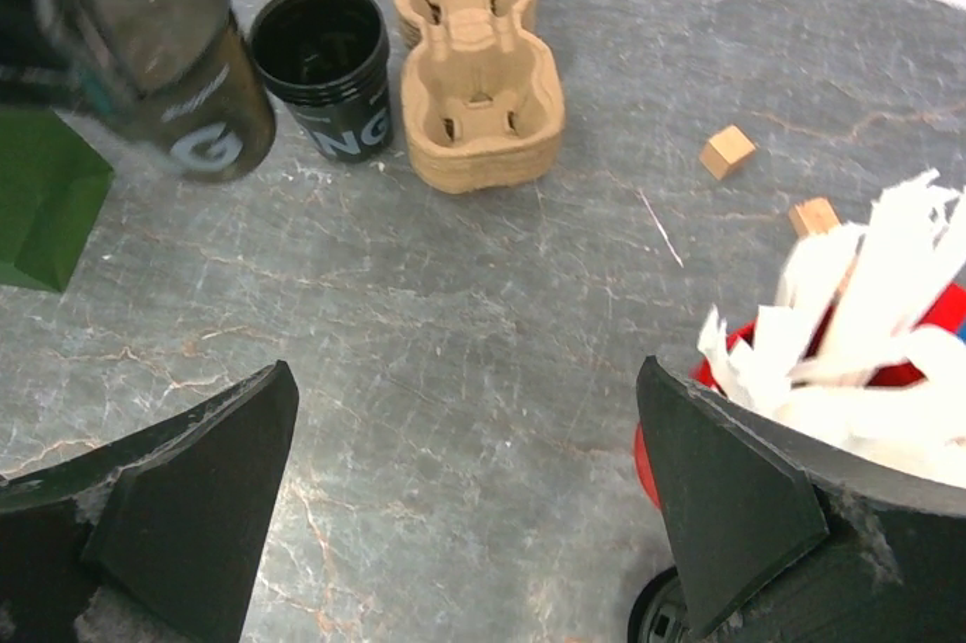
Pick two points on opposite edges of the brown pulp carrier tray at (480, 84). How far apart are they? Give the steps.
Physical span ≈ 10.3 cm
Opposite edges: (402, 83), (556, 69)
Span in the image = sqrt((556 - 402)^2 + (83 - 69)^2) = 155 px
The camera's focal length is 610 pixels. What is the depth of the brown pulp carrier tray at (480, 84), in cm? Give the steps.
Depth = focal length * physical span / span in the image = 610 * 10.3 / 155 = 40.5 cm
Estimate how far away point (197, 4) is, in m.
0.214
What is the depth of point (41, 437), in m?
0.418
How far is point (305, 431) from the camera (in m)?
0.411
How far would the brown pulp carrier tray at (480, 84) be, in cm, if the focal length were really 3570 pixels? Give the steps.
Depth = focal length * physical span / span in the image = 3570 * 10.3 / 155 = 237.2 cm
